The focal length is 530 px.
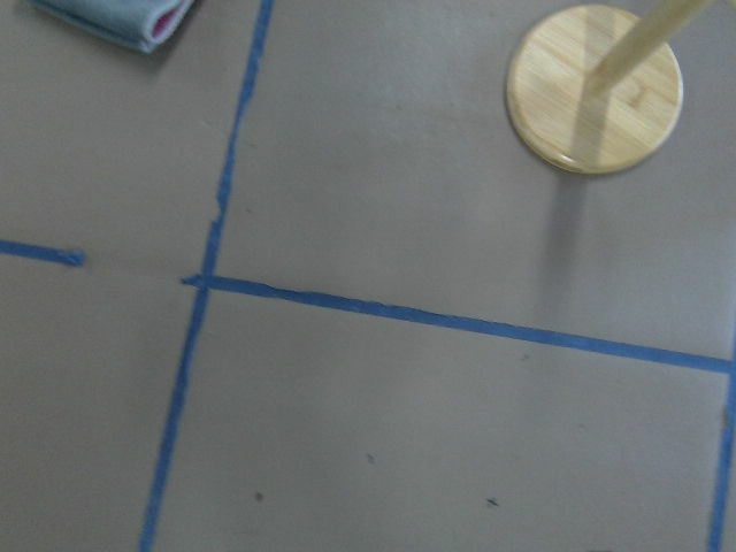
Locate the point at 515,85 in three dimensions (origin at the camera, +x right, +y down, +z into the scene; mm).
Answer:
(112, -144, 407)

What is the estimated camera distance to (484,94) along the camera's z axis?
1.356ft

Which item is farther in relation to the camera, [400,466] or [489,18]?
[489,18]

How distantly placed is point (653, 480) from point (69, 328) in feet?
1.448

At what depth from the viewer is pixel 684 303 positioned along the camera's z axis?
40.2 centimetres

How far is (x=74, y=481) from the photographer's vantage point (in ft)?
1.239

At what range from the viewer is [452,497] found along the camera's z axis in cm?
38.4

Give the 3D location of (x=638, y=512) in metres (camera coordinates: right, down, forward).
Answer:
(0.196, 0.174, 0.386)

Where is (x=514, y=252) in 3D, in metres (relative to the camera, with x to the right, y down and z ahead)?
(0.110, -0.016, 0.402)

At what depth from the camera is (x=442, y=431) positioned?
1.271ft

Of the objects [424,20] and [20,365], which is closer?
[20,365]

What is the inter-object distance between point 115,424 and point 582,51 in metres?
0.446

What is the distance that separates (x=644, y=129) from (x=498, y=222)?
13.3 cm

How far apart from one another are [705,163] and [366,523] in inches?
14.76

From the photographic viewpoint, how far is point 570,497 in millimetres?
386

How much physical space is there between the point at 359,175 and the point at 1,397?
0.306 meters

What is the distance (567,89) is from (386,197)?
0.529 feet

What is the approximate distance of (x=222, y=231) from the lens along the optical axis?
1.304 feet

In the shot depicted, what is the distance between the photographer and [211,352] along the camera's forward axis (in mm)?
389

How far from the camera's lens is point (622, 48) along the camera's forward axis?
365mm
